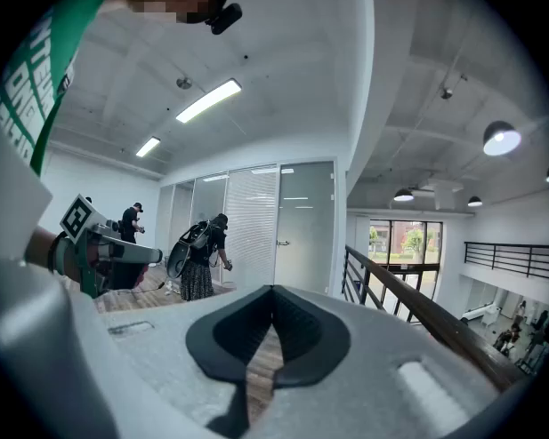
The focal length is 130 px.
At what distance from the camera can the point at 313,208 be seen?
190.6 centimetres

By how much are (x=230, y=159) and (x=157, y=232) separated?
3431 millimetres

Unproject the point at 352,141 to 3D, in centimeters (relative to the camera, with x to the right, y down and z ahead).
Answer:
(92.9, -92.0, 132.2)

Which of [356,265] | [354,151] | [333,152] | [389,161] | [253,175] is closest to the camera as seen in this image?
[354,151]

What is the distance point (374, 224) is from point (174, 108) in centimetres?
655.1

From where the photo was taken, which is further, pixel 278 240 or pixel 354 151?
pixel 278 240

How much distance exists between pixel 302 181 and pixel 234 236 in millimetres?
1497

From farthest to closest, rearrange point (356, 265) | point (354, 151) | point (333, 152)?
point (356, 265) > point (333, 152) > point (354, 151)

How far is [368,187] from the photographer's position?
390.6 centimetres

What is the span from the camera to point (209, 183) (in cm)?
270.2

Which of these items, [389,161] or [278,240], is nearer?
[278,240]

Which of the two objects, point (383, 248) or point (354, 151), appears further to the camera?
point (383, 248)

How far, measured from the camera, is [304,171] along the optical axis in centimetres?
198.6

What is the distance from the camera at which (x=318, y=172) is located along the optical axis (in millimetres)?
1903

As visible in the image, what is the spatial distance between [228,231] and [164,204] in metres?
2.837

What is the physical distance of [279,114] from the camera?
2.197 meters

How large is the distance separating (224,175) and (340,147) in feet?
7.094

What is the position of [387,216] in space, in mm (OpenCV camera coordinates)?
(3800, -86, 3738)

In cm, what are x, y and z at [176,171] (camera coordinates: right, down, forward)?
(-288.0, -138.6, 331.6)

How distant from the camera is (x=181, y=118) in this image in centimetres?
149.2

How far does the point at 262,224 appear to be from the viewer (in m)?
2.164

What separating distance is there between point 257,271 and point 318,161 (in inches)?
78.97

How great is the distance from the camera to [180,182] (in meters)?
3.155
